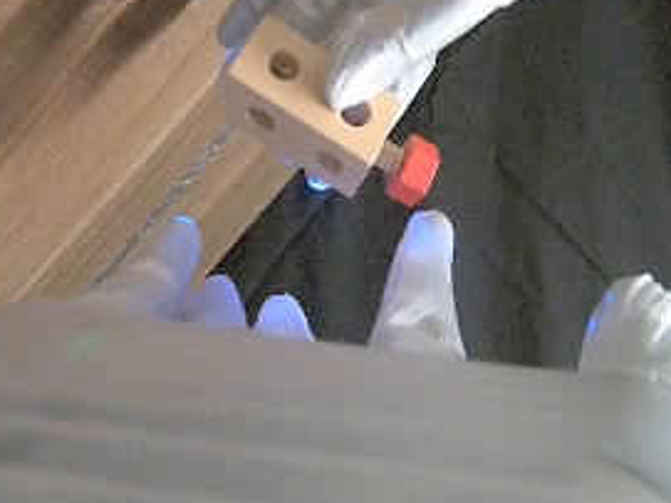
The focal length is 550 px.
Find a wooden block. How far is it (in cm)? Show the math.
Location: (276, 75)
Opposite edges: (234, 58), (378, 154)
Apparent size = √((378 − 234)² + (154 − 58)²) = 173 px
Real size ≈ 6.4 cm
Distance = focal length × real size ÷ apparent size = 550 × 6.4 ÷ 173 = 20.3 cm
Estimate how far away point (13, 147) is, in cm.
26.9
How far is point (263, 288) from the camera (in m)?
0.712
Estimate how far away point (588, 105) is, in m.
0.732
